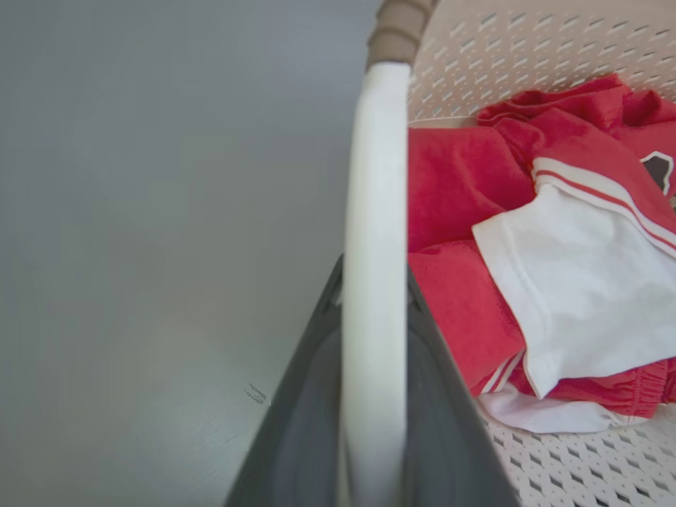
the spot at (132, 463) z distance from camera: 24.5 cm.
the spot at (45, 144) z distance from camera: 29.0 cm.
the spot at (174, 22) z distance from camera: 30.8 cm.
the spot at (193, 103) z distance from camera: 31.4 cm.
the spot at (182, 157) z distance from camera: 31.3 cm.
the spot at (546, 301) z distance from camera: 16.4 cm.
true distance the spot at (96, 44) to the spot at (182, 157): 12.2 cm.
